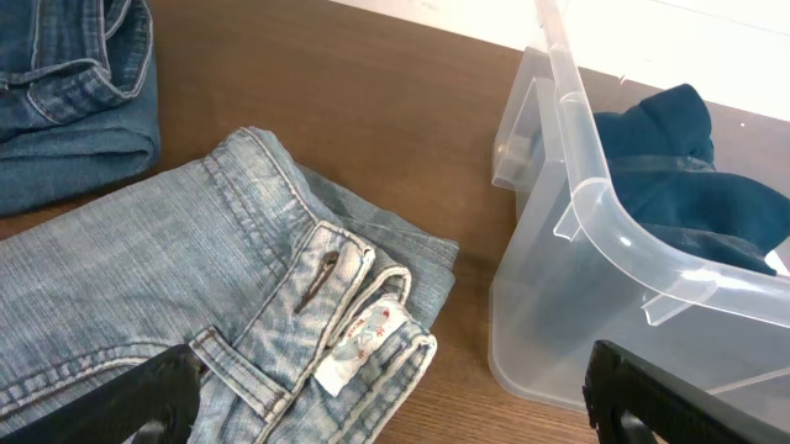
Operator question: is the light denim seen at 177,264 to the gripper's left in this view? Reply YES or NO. YES.
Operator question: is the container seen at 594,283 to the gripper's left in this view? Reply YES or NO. NO.
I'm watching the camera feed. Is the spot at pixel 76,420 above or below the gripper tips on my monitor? In the image, the spot at pixel 76,420 is below the gripper tips.
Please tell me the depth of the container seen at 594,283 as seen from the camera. Roughly 6 in from the viewpoint.
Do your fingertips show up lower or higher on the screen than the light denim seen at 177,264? The fingertips are lower in the image.
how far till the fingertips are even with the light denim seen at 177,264 4 in in the pointing direction.
